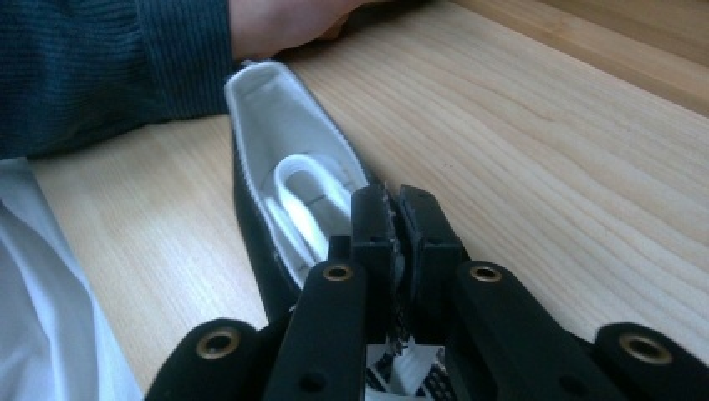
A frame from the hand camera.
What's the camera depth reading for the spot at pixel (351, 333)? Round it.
Around 6 cm.
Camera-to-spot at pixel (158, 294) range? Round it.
Around 20 cm.
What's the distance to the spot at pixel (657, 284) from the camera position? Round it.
Around 16 cm.
